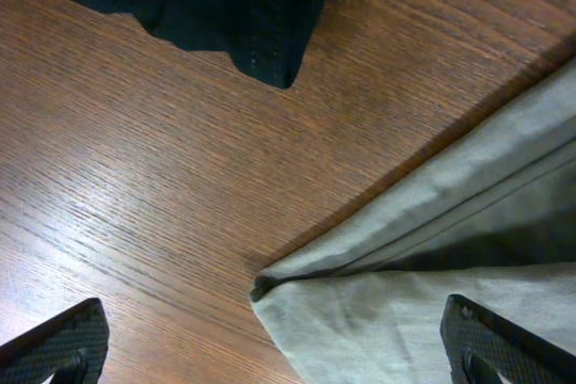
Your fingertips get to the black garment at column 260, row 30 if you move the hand 0.4 centimetres left, 7.1 centimetres up and 3.7 centimetres forward.
